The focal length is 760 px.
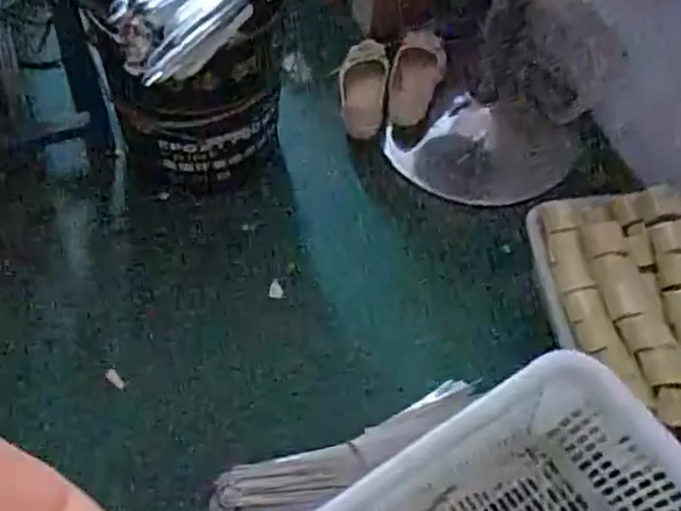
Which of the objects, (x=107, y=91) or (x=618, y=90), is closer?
(x=107, y=91)

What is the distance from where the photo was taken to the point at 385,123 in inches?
52.48

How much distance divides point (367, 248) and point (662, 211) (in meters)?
0.460

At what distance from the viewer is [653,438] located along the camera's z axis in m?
0.671

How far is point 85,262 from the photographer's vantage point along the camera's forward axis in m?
1.211

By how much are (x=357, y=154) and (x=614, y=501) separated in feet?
2.494

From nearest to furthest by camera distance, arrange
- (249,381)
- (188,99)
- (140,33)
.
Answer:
(140,33)
(188,99)
(249,381)

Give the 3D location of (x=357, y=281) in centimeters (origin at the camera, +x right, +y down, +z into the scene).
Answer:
(2.7, 4.3, 133.5)

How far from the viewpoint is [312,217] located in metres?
1.315

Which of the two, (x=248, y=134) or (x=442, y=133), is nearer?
(x=248, y=134)

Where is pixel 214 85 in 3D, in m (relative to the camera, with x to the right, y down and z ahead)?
(-0.171, -0.230, 1.006)

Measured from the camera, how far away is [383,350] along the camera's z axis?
131.8cm

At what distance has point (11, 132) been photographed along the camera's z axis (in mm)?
1206

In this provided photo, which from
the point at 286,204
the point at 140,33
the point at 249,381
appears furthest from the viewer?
the point at 249,381

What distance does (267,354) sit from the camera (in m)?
1.338

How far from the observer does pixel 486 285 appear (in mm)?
1261

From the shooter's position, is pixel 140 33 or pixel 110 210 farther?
pixel 110 210

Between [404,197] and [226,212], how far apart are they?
1.008 ft

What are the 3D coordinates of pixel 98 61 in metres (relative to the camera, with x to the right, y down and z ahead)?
(-0.347, -0.278, 1.047)

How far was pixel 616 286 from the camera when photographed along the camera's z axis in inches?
41.29

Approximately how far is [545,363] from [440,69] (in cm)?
76.4

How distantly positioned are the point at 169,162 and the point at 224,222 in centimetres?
14.5

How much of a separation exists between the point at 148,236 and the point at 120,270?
73mm
